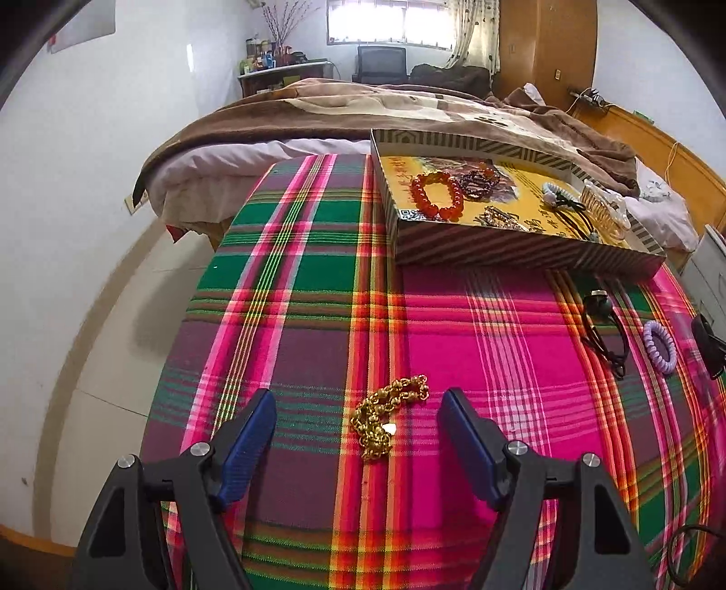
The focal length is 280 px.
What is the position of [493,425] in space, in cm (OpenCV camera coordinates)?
(4.7, 3.8, 8.4)

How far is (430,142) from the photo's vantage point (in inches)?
11.90

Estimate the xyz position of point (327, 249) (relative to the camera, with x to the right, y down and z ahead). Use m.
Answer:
(-0.022, -0.047, 0.190)

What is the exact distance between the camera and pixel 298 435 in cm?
11.3

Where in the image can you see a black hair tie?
(604, 335)

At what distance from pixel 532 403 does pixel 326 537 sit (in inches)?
4.55

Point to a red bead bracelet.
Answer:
(436, 194)

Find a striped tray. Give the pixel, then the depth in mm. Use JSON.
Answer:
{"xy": [522, 253], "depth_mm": 166}

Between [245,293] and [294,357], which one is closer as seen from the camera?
[294,357]

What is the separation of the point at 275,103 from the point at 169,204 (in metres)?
0.384

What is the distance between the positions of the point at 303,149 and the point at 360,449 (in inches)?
20.78

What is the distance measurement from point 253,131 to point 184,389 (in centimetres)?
55.7

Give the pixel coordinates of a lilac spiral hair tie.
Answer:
(658, 345)

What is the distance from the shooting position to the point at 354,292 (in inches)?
6.50

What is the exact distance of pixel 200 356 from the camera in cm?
13.6

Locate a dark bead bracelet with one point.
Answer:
(476,181)

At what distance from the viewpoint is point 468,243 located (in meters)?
0.161

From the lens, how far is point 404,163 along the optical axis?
29.0 cm

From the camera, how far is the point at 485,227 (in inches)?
5.93

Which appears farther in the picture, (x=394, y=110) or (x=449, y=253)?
(x=394, y=110)

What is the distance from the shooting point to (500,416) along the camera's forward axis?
11.6cm

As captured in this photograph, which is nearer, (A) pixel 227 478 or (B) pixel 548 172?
(A) pixel 227 478

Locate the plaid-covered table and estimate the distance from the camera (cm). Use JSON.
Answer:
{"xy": [317, 272], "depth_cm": 17.6}
